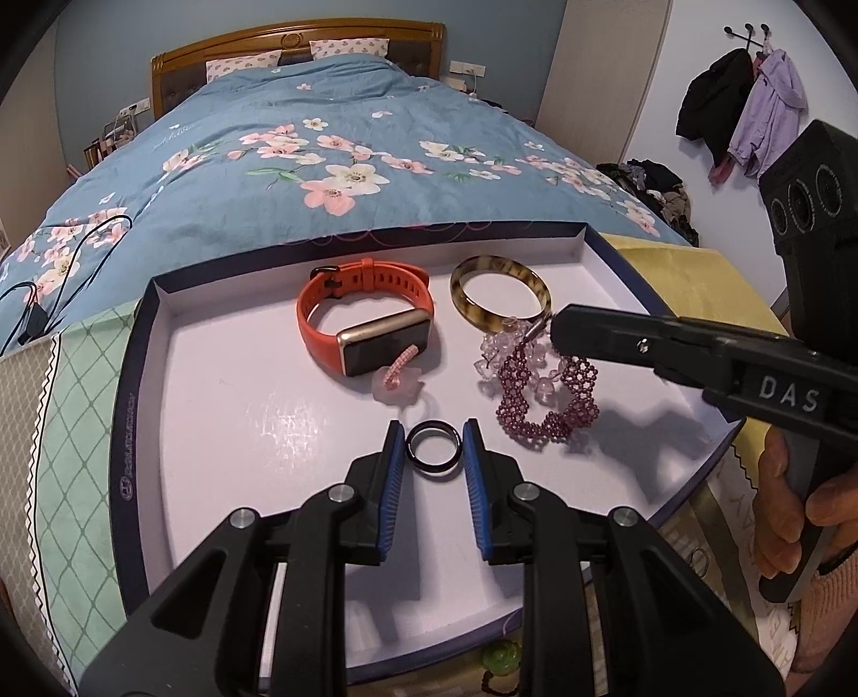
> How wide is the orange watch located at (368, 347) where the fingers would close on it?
6.2 centimeters
